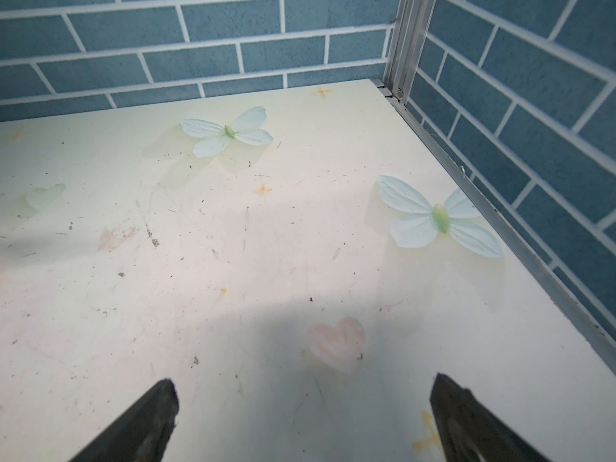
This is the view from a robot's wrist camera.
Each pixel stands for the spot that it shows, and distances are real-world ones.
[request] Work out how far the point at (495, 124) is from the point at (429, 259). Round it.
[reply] The distance is about 8 inches.
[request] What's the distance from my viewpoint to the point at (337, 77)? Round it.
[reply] Maybe 17 inches.
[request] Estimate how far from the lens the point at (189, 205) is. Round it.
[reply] Close to 9 inches.
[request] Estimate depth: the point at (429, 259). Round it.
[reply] 8 inches or so.
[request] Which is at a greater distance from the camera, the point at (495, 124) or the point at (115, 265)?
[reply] It would be the point at (495, 124).
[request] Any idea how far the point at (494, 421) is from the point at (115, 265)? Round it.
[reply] Around 9 inches, point to point.
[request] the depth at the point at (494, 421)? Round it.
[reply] Roughly 3 inches.
